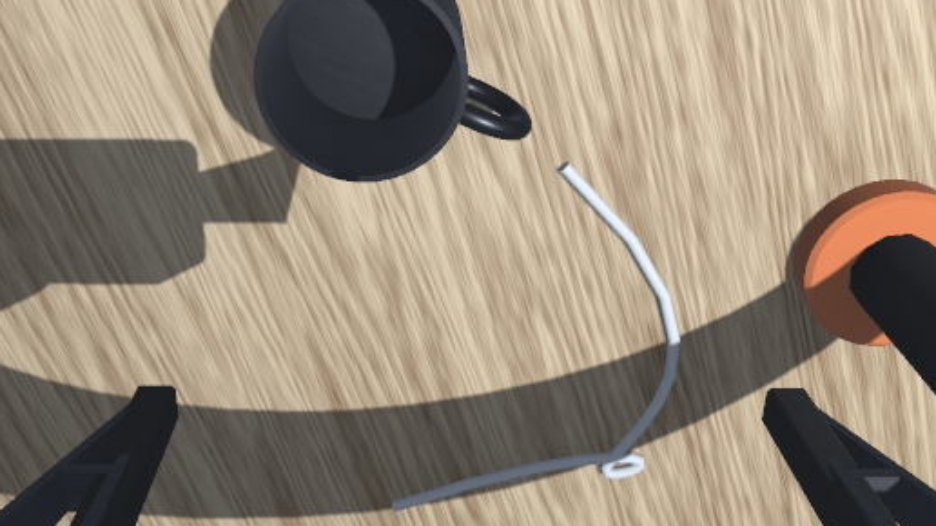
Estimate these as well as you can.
> Along the gripper's pointing direction, how far is the fingertip plane from the mug, in cm?
About 31.6cm, forward only.
> Relative to my gripper, is the mug on the left or the right?
Left, I think.
> How far do the arm's fingertips sit from the surface at (439, 387), in cm?
38.2cm from the fingertips.
